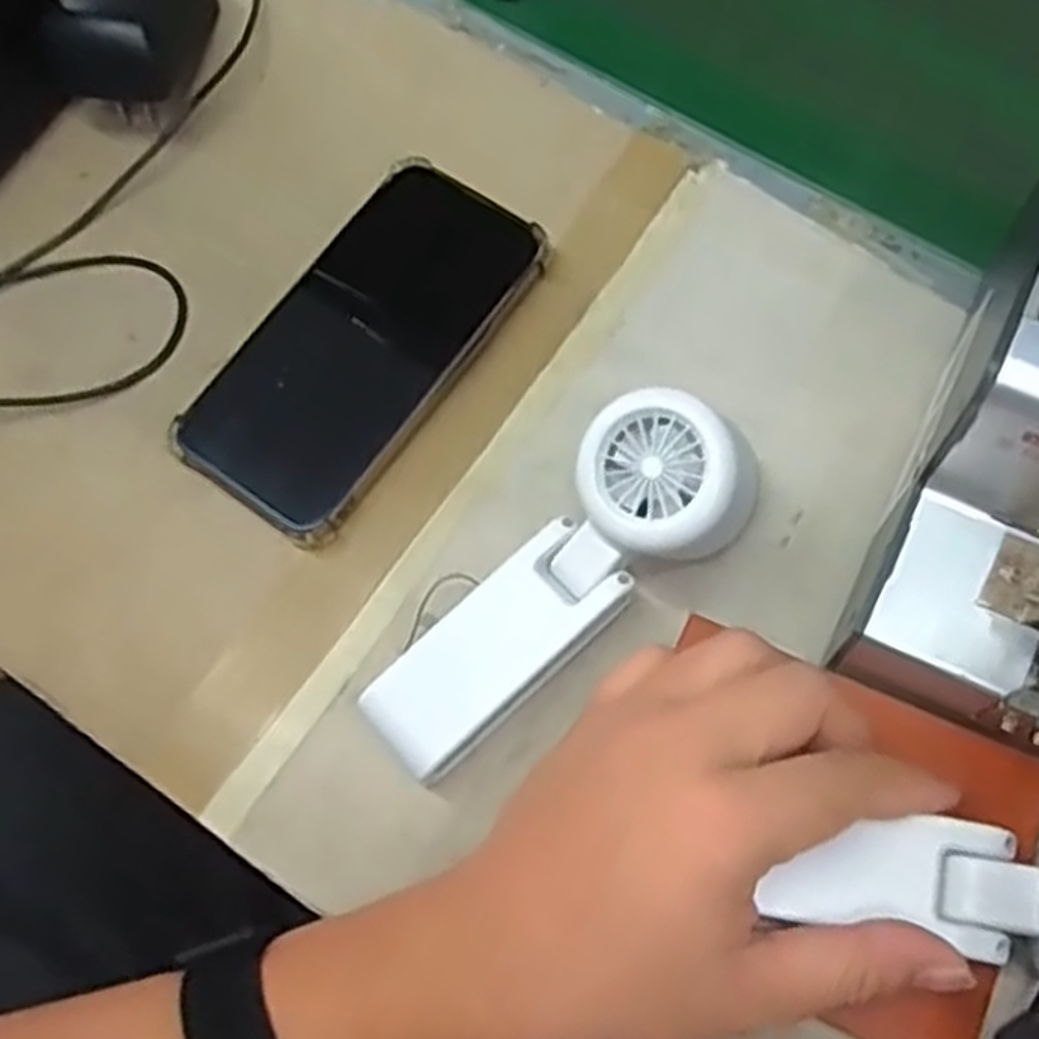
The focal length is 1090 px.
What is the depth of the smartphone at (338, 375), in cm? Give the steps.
Opposite edges: (483, 195), (234, 498)
Actual size parallel to the image plane ≈ 15.9 cm
Size in the image = sqrt((483 - 234)^2 + (498 - 195)^2) = 392 px
Distance from the camera = focal length * actual size / size in the image = 1090 * 15.9 / 392 = 44.2 cm
